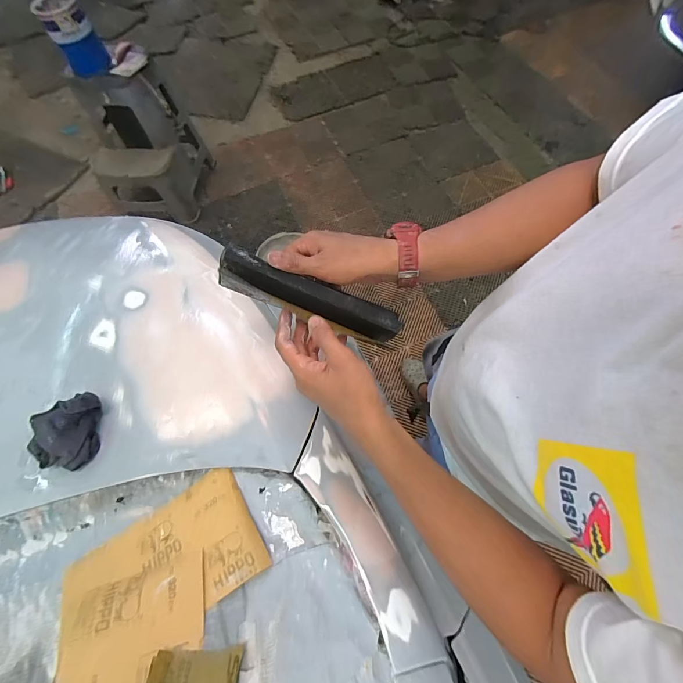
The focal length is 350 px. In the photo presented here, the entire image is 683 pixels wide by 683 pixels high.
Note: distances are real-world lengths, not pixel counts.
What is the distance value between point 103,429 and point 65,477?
71 millimetres

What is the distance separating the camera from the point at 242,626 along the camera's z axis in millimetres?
364

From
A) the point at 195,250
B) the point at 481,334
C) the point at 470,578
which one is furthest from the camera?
the point at 195,250

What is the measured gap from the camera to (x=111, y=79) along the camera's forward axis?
4.626 ft

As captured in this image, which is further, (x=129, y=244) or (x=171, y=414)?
(x=129, y=244)

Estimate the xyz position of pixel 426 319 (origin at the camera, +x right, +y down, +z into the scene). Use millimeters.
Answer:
(392, -101, 1608)

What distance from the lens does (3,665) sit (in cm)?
36.6

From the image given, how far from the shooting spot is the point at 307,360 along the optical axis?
1.262ft

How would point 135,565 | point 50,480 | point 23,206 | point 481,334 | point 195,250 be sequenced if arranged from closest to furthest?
1. point 481,334
2. point 135,565
3. point 50,480
4. point 195,250
5. point 23,206

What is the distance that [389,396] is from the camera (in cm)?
150.5

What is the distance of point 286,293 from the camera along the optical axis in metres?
0.42

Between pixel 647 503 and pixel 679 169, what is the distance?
0.656ft

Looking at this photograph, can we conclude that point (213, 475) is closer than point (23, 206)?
Yes

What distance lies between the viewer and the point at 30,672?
1.178 ft

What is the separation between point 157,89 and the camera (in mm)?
1520

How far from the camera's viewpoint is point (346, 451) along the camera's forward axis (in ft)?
1.57

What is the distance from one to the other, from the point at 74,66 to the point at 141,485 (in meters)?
1.71

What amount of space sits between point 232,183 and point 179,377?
183.8 cm

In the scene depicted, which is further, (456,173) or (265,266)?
(456,173)

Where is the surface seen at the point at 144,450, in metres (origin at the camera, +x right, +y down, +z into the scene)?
(-0.274, 0.152, 0.483)

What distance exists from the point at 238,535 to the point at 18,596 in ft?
0.90

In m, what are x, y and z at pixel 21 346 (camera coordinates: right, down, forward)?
(-0.535, 0.008, 0.580)

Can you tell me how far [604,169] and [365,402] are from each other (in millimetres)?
312
